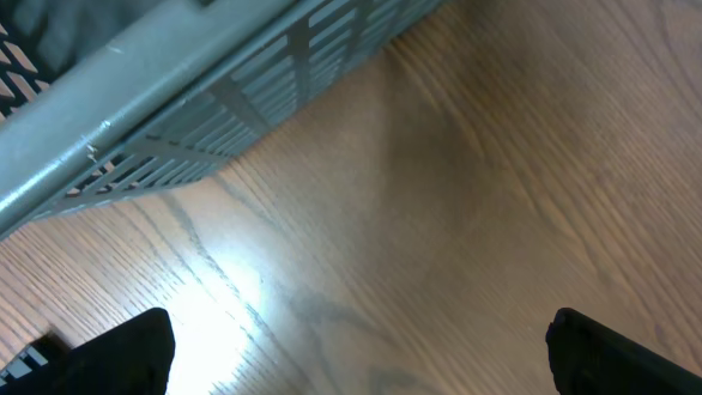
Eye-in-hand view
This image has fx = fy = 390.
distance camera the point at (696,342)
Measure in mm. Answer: 384 mm
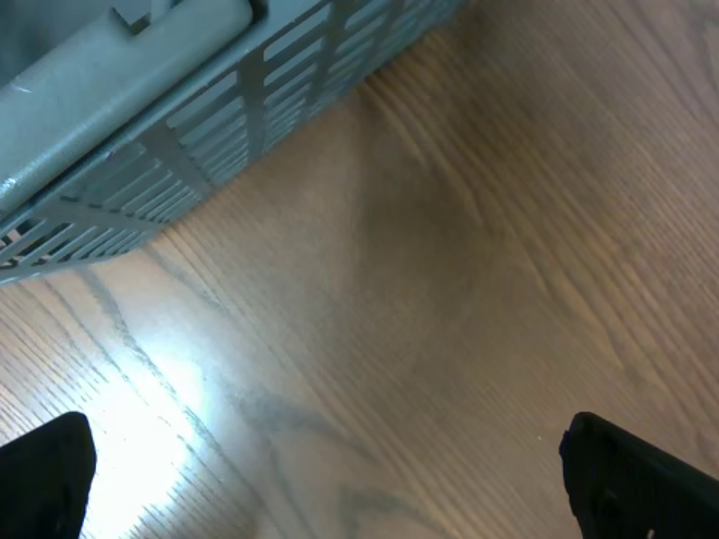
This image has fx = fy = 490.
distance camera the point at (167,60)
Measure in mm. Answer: 81 mm
